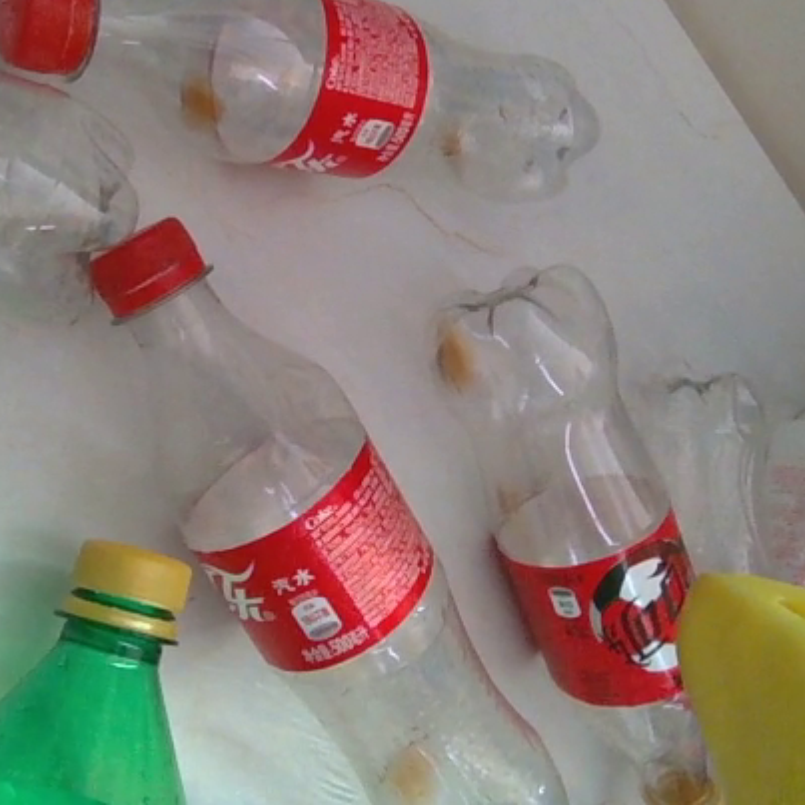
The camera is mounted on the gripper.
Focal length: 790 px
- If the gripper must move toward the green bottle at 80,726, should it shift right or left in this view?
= left
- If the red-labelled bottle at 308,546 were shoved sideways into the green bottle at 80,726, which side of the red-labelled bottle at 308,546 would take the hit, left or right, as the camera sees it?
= left
